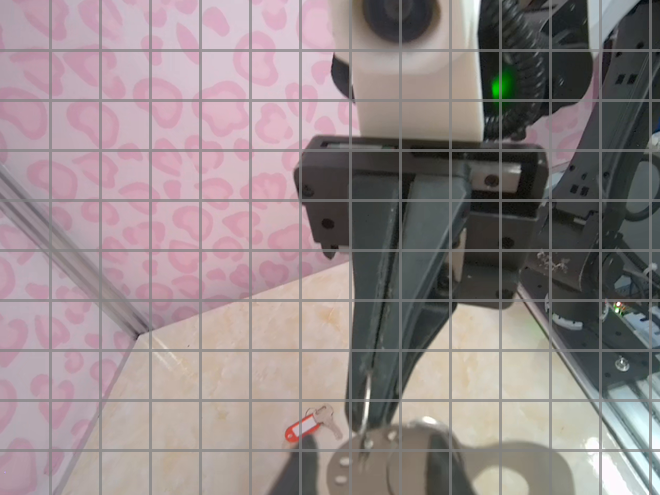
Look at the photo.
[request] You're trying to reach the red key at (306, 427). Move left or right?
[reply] From what I can see, left.
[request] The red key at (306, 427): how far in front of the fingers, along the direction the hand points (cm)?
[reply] Still 24.8 cm.
